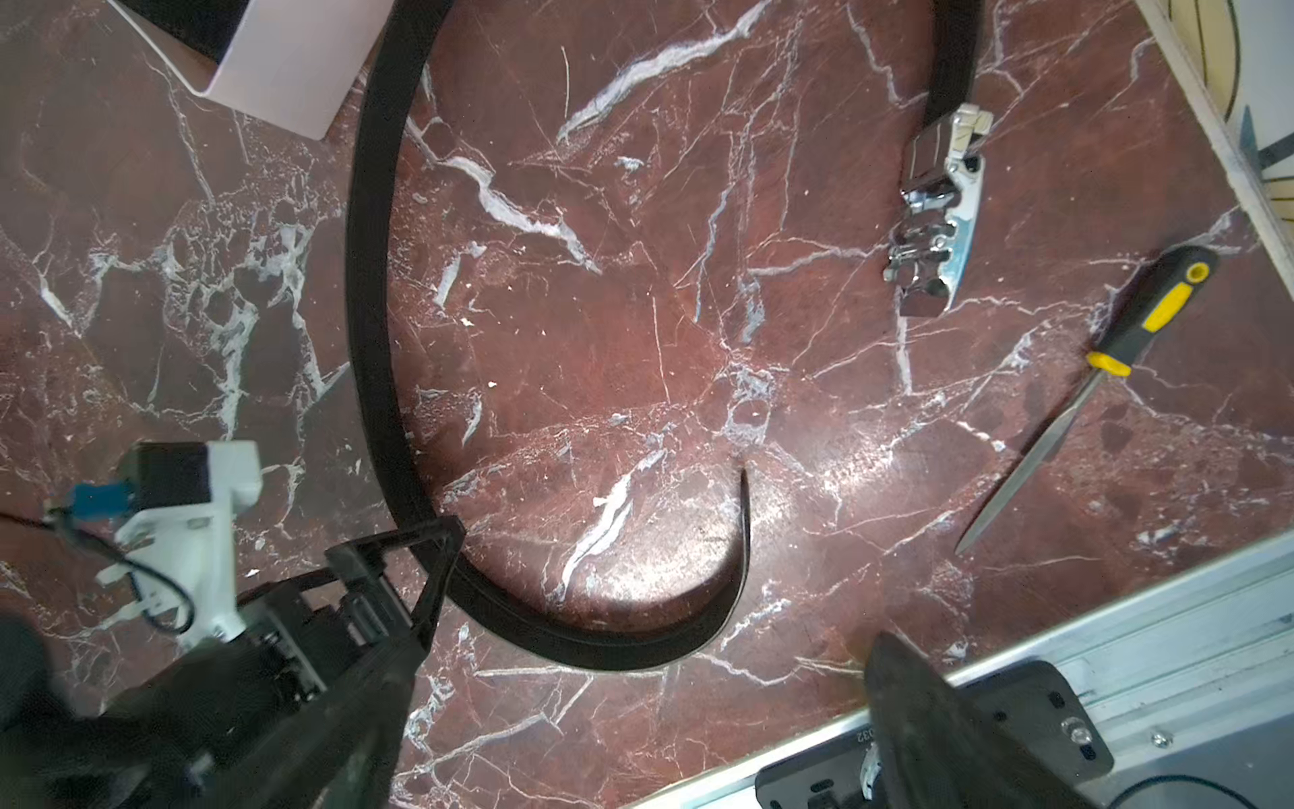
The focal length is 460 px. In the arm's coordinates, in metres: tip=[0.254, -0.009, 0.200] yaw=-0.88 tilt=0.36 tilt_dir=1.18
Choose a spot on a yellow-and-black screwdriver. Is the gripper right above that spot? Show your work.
Yellow-and-black screwdriver: pixel (1092, 378)
Spot straight below the gripper: (693, 438)
Offset right in the image ≈ 0.209 m
Offset up in the image ≈ 0.040 m
Image right, in the arm's axes = (cos(yaw), sin(yaw)) = (cos(-0.88), sin(-0.88)) = (0.637, -0.771)
Image up, in the arm's axes = (-sin(yaw), cos(yaw)) = (0.771, 0.637)
Move = offset right × image right + offset up × image up = 0.209 × (0.637, -0.771) + 0.040 × (0.771, 0.637) = (0.164, -0.136) m
New position = tip + move = (0.254, -0.009) + (0.164, -0.136) = (0.418, -0.145) m
Length of the move = √(0.164² + (-0.136)²) = 0.213 m
Lined up (within 0.02 m)? 0.213 ≥ 0.02, so no
